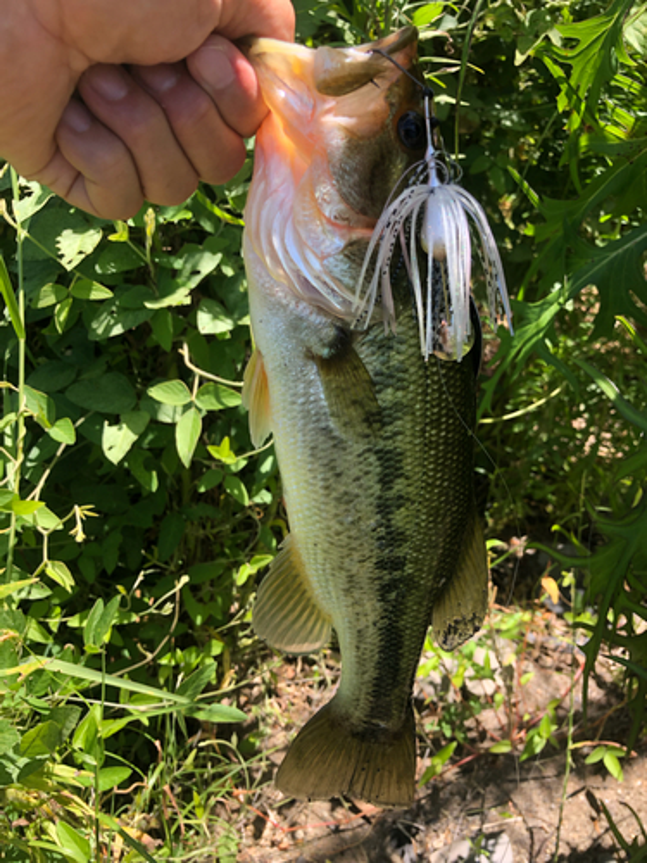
**Question:** open gripper how much for the fishing lure?
A) 7.6 cm
B) 5.2 cm
**Answer:** B

**Question:** What is the distance between the camera and the fishing lure?
A) 17.9 cm
B) 37.3 cm
**Answer:** B

**Question:** Which of these two is the bigger thing: the fishing lure, the largemouth bass?
A) the largemouth bass
B) the fishing lure
**Answer:** A

